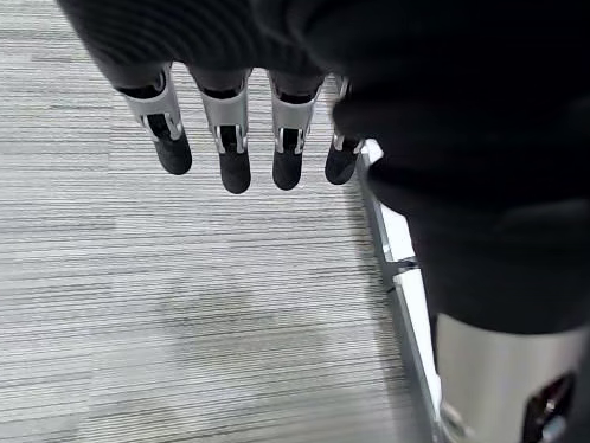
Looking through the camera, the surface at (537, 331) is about 0.064 m away.
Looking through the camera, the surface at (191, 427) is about 0.461 m away.
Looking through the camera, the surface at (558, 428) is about 0.074 m away.
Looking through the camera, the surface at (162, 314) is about 0.513 m away.
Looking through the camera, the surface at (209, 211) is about 0.596 m away.
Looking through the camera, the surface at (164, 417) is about 0.461 m away.
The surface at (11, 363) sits 0.461 m from the camera.
